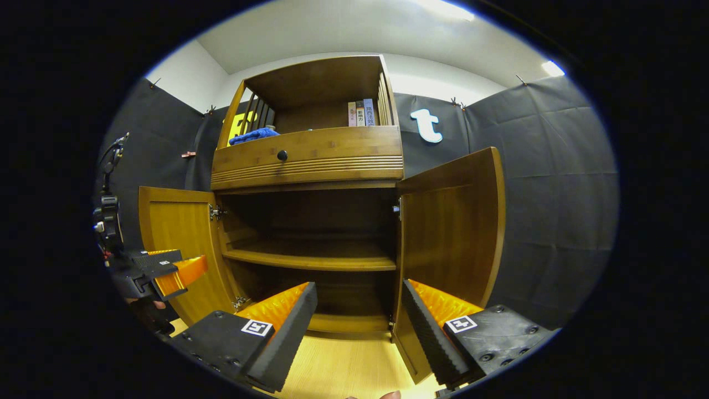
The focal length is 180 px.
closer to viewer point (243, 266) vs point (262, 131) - point (262, 131)
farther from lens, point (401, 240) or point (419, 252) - point (401, 240)
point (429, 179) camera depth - 23.5 cm
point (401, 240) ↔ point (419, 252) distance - 8.7 cm
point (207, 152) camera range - 80.7 cm
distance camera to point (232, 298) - 42.4 cm
